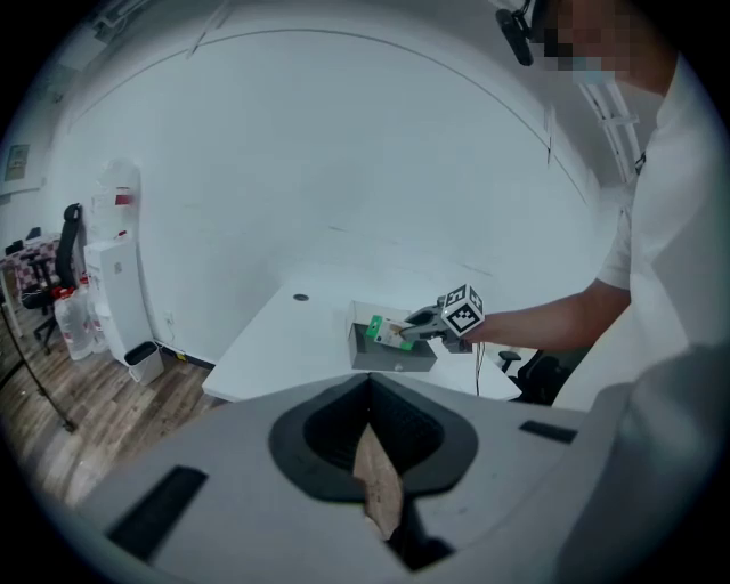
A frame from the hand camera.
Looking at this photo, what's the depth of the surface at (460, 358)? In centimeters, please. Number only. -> 55.2
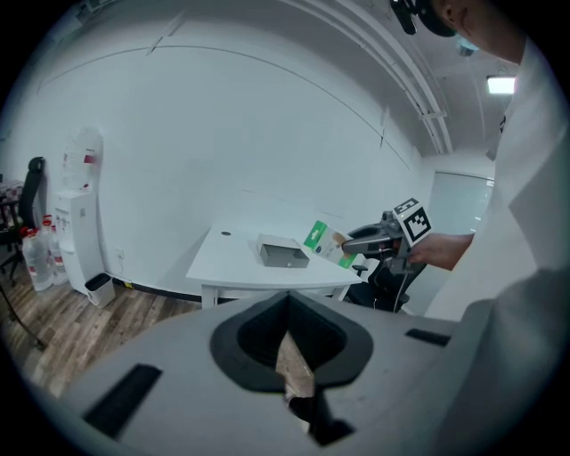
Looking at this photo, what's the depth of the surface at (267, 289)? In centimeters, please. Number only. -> 50.5
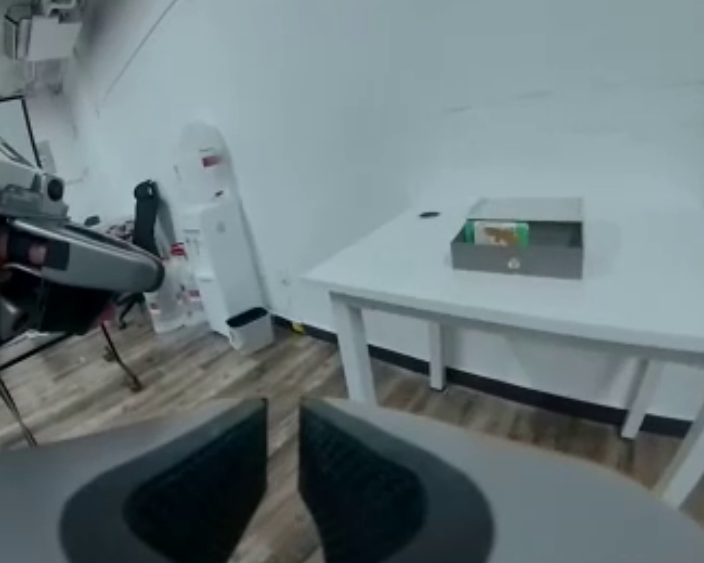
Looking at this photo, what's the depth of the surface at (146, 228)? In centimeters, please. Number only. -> 236.7
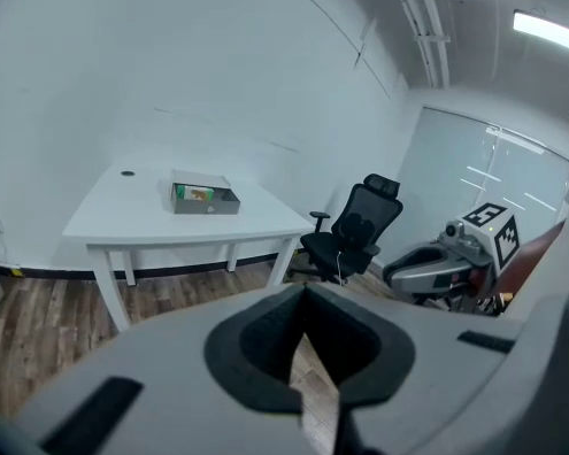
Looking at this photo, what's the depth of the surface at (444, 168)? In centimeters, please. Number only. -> 156.8
